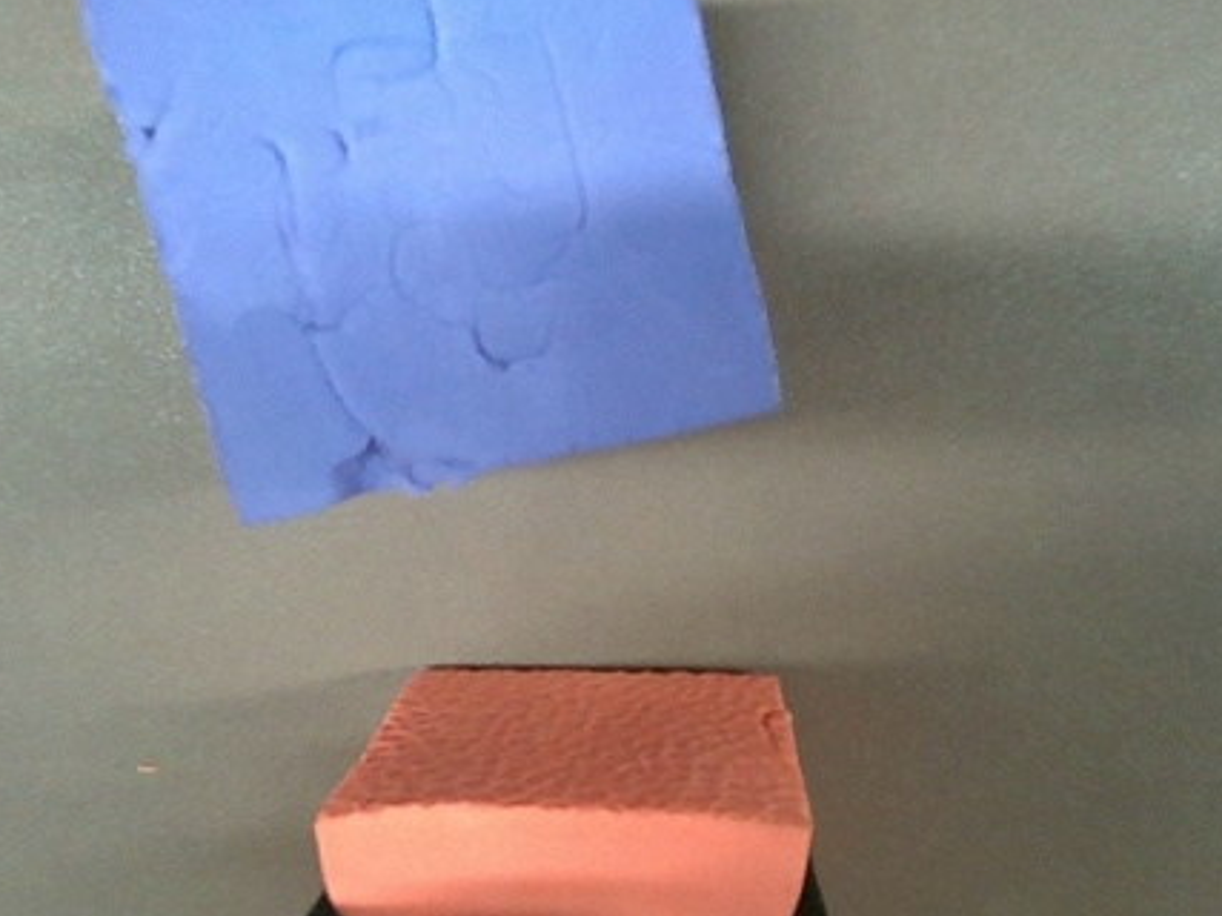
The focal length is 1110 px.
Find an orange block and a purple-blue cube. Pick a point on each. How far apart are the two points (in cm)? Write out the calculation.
Orange block: at (568, 854), depth ≈ 12.9 cm
Purple-blue cube: at (422, 130), depth ≈ 11.1 cm
Gap across the image ≈ 7.9 cm
Depth gap = 12.9 - 11.1 = 1.8 cm
Total distance = √(gap across the image² + depth gap²) = √(7.9² + 1.8²) = 8.1 cm
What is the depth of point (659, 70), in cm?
11.2
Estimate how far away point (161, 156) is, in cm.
10.9
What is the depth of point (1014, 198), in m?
0.172
